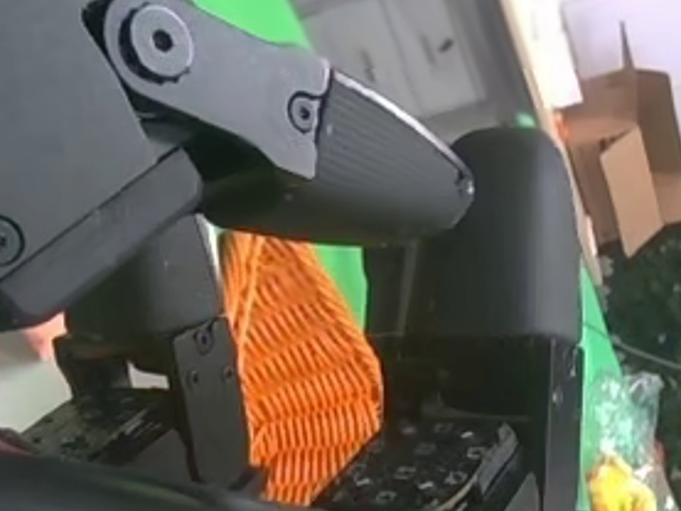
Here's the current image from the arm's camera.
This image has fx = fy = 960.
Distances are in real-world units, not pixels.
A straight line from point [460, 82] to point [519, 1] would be 0.30 m long.
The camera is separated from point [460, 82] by 2.49 m.
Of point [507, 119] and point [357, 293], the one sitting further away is point [507, 119].
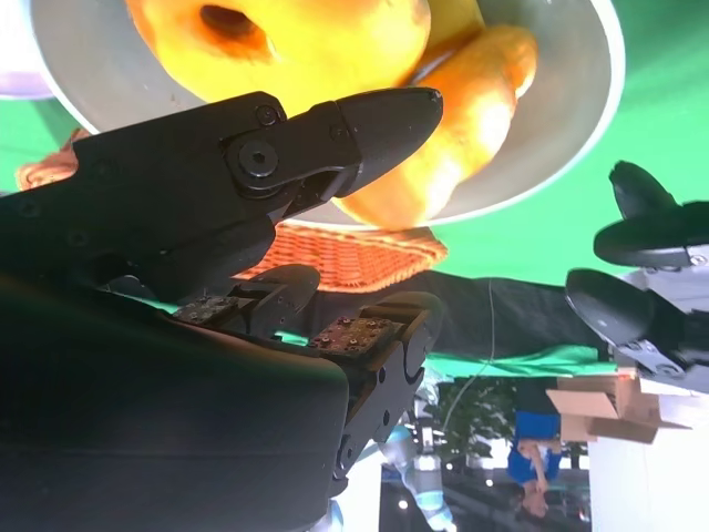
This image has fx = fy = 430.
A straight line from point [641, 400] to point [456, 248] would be 2.02 m long.
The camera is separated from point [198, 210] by 0.07 m.
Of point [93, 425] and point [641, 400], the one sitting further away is point [641, 400].
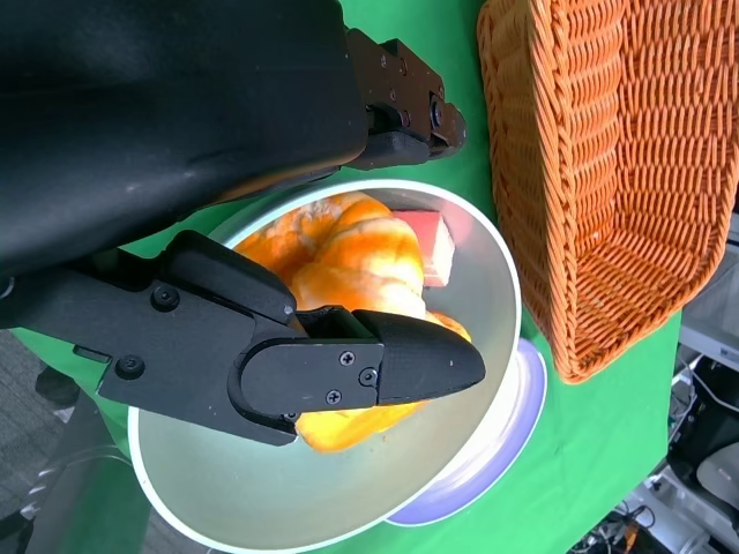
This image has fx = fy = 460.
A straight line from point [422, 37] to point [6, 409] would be 1.05 m long.
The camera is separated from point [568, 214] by 0.25 m.
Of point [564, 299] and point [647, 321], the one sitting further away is point [647, 321].
